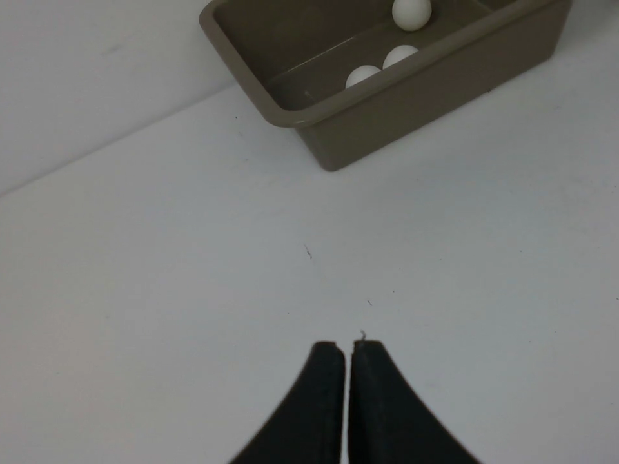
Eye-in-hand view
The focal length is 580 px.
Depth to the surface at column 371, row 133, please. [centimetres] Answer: 48.0
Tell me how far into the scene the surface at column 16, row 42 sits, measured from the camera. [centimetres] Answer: 51.9
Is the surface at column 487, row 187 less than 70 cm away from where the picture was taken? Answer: yes
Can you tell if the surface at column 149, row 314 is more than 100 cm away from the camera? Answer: no
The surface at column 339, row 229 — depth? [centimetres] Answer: 46.4
